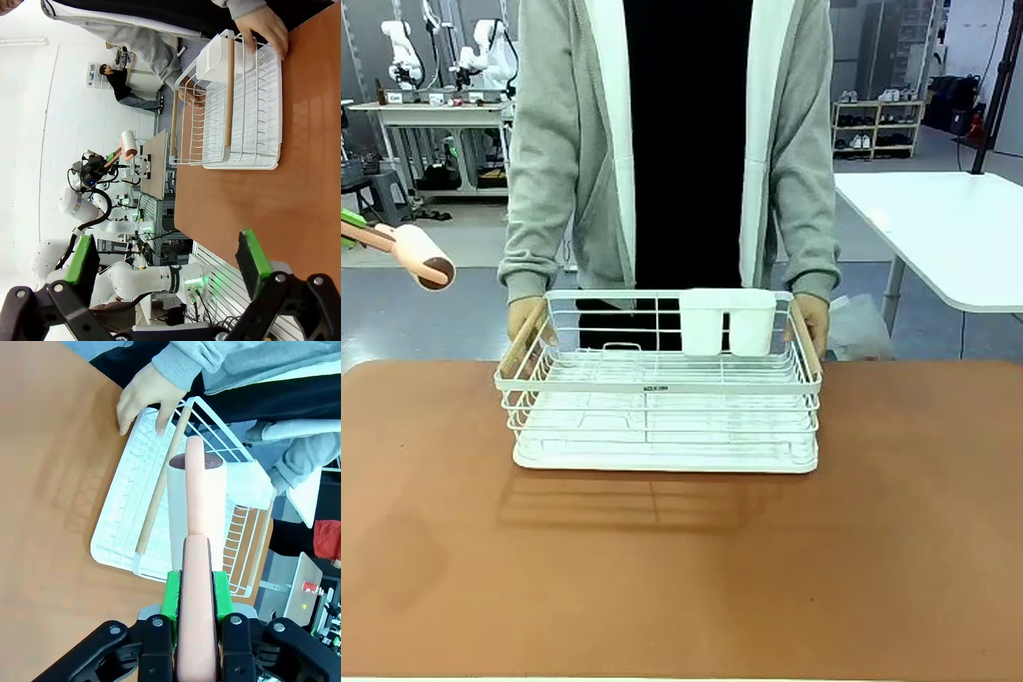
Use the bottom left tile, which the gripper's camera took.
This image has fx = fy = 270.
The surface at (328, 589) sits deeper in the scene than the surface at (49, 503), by 3524 mm.
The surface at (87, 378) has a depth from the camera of 418 mm.
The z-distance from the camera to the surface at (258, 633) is 100 mm.
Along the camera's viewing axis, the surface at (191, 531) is 170 mm out.
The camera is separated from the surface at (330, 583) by 3903 mm.
